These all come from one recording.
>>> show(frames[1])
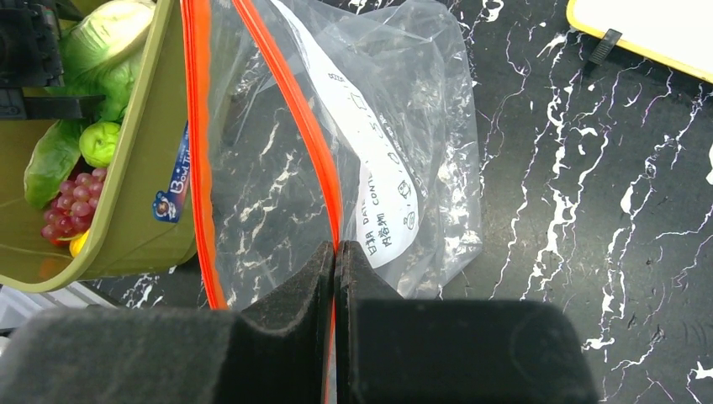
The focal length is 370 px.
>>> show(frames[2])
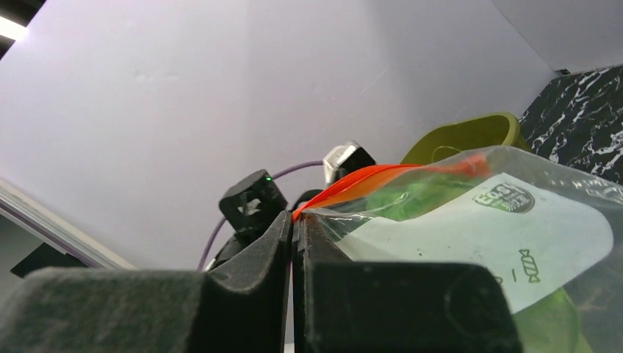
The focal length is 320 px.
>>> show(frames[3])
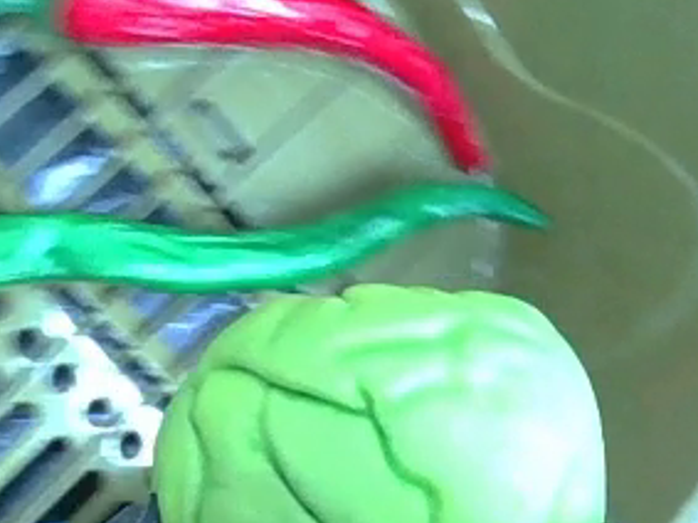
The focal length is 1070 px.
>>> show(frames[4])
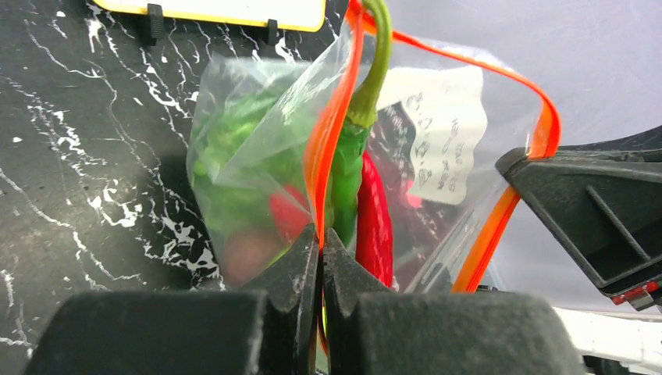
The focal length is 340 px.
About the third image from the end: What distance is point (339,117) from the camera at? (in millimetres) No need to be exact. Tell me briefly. Around 743 millimetres.
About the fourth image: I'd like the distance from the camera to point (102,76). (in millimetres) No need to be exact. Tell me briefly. 317 millimetres or so.
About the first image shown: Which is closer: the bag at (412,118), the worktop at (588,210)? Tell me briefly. The worktop, I think.
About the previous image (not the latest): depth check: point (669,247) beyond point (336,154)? no
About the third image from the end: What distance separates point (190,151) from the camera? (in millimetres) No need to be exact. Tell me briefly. 717 millimetres.
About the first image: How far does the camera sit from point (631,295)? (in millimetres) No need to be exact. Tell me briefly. It's 337 millimetres away.
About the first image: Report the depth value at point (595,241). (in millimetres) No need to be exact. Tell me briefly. That's 353 millimetres.
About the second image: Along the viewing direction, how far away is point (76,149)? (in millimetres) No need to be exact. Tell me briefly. Looks like 690 millimetres.
